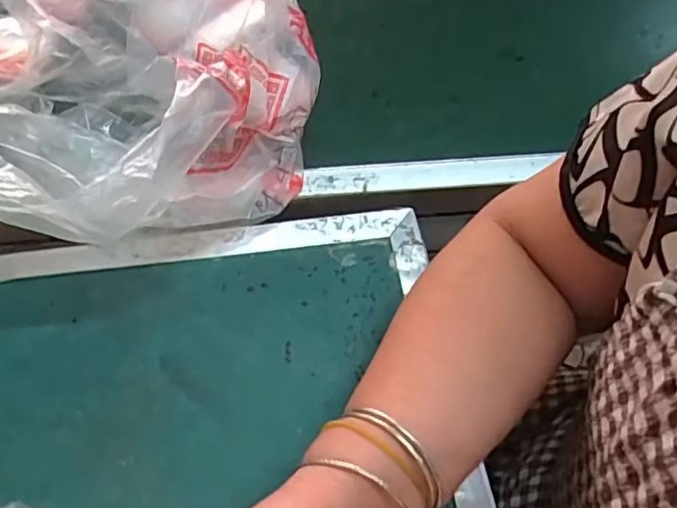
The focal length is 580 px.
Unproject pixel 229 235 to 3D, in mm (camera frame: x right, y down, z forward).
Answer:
(-73, -12, 379)

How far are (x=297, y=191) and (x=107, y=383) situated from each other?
171 mm

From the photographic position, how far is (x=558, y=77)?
1.922 feet

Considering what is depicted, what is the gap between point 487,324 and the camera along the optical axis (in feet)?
1.01

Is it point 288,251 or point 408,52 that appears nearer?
point 288,251

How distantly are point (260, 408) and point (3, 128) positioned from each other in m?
0.24

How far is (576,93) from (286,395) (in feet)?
1.47

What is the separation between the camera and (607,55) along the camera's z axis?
0.57m

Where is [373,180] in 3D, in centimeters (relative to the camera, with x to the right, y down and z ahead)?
(2.2, -5.0, 40.1)

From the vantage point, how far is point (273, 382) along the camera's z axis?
34.4 centimetres

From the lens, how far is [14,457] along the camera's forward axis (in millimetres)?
311

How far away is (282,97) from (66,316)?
20.1 centimetres

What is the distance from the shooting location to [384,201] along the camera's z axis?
403 millimetres

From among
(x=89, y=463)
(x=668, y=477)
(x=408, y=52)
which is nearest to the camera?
(x=668, y=477)

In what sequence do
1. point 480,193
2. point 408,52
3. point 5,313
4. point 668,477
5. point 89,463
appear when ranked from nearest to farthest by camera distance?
point 668,477 < point 89,463 < point 5,313 < point 480,193 < point 408,52

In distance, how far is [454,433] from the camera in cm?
27.5

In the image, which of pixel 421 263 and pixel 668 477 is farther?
pixel 421 263

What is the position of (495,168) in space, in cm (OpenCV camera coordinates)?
(10.4, -5.9, 41.3)

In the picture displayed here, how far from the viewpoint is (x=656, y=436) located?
0.791ft

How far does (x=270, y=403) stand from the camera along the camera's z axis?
0.34 metres

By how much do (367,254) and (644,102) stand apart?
17.3 centimetres

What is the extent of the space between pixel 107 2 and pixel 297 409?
306 mm

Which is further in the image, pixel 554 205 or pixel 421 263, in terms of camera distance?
pixel 421 263
